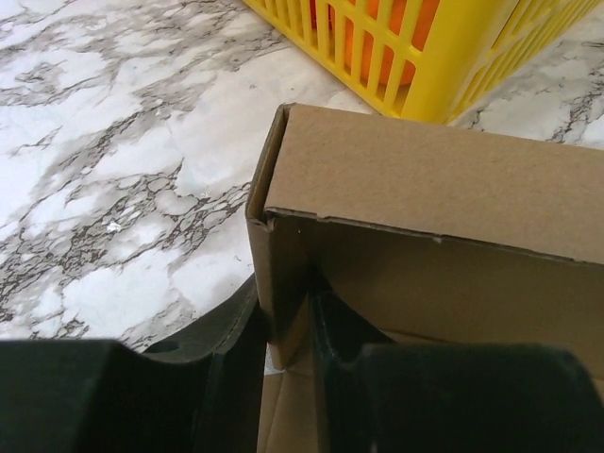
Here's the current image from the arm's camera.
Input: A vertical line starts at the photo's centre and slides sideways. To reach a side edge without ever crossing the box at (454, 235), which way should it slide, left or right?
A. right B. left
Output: B.
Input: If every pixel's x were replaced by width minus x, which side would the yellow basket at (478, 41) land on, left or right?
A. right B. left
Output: B.
